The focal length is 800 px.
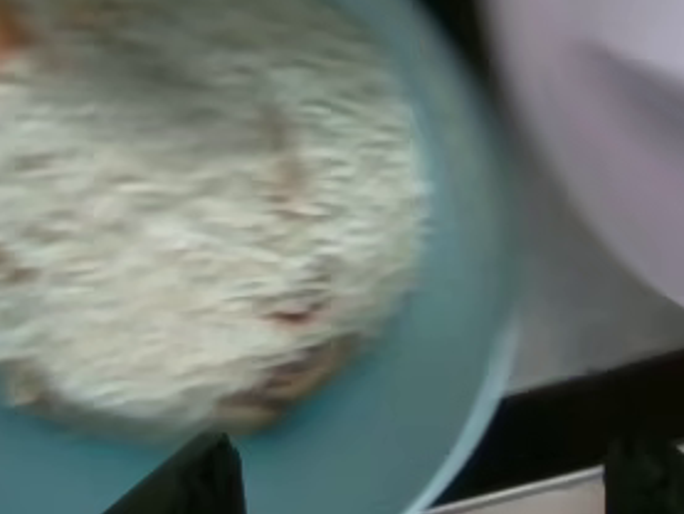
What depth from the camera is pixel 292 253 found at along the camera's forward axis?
0.479ft

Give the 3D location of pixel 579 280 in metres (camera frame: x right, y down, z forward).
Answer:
(0.046, 0.005, 0.153)

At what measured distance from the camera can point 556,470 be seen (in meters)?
0.17

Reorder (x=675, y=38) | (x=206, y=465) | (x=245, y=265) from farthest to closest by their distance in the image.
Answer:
(x=245, y=265) → (x=675, y=38) → (x=206, y=465)

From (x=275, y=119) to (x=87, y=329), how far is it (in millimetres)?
53

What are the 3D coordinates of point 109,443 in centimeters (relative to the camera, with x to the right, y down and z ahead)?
(-4.2, 3.4, 15.5)

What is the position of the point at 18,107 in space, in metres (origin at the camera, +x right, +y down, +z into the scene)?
(-0.055, -0.026, 0.140)

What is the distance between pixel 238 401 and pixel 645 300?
0.263 feet

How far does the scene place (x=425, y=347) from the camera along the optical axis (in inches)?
5.54

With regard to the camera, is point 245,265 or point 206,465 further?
point 245,265

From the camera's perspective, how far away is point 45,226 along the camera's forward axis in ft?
0.48

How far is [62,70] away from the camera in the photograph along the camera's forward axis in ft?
0.45

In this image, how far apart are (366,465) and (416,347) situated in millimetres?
22

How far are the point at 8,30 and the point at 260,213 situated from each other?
0.05 m

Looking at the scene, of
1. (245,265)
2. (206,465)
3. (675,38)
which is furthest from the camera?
(245,265)

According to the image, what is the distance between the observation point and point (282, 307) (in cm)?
15.0

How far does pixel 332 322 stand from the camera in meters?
0.15

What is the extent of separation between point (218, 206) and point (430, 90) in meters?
0.04

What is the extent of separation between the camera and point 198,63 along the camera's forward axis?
134 millimetres

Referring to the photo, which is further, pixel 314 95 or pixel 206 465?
pixel 314 95

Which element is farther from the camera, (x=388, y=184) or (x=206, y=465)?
(x=388, y=184)

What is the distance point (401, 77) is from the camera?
5.09 inches

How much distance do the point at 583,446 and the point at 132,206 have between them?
3.99 inches
